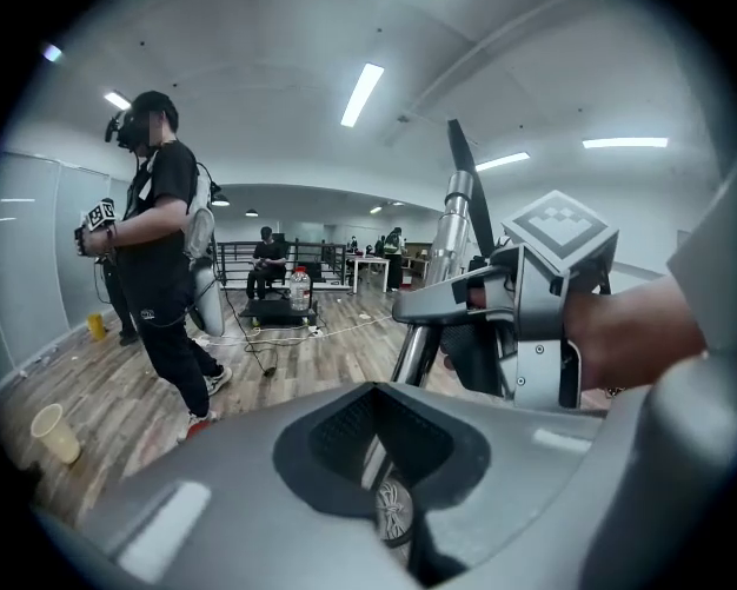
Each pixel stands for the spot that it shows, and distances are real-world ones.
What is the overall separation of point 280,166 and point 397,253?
120.23 inches

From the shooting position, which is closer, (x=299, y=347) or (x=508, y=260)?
(x=508, y=260)

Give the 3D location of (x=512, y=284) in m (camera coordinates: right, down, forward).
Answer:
(0.104, -0.008, 0.107)

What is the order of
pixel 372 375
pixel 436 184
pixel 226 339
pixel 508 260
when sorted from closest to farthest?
pixel 508 260, pixel 372 375, pixel 226 339, pixel 436 184

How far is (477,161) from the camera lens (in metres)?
3.035

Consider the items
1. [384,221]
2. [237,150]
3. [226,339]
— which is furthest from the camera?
[384,221]

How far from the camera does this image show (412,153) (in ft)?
11.151

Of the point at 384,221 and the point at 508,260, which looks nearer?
the point at 508,260

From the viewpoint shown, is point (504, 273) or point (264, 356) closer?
point (504, 273)

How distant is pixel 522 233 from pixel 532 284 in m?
0.044

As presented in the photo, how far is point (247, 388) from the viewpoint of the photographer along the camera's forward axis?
3.356 ft

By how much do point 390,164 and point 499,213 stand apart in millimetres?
2904

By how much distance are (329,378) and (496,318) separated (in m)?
1.346

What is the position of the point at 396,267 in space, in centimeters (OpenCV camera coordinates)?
(63.9, -62.8, 403.6)

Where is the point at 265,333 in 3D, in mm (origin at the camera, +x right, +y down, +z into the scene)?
(-1115, 421, 1753)

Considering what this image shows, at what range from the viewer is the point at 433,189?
385.1cm

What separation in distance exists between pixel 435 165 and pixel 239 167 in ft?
14.263

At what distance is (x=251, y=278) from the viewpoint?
241.6 cm

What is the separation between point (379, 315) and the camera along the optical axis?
260.3 centimetres

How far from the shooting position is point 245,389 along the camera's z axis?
100.8 centimetres

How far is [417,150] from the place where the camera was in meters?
3.239

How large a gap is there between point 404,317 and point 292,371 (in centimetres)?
139.7

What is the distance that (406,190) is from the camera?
3.685 m
